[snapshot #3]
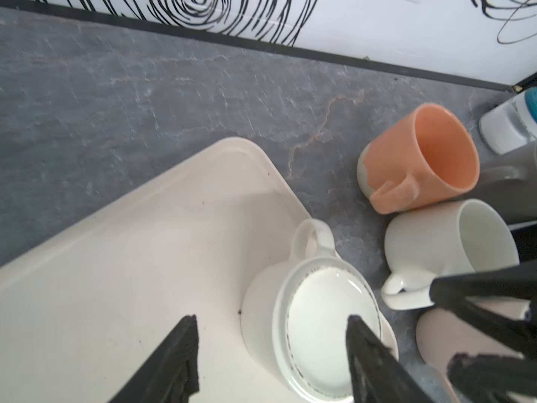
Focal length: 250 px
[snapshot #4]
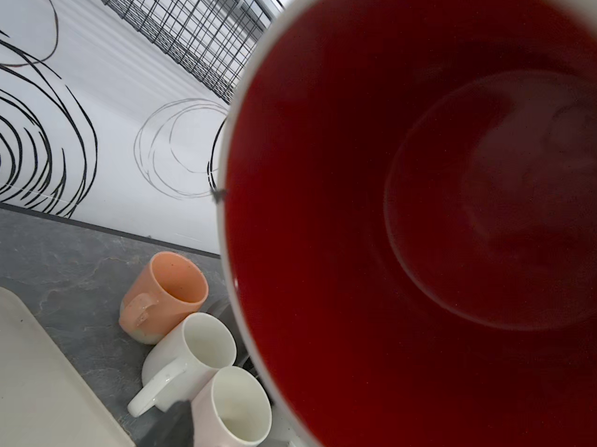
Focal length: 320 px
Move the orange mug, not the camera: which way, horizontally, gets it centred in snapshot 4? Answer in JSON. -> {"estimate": "right"}
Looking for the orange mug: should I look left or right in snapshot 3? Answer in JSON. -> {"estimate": "right"}
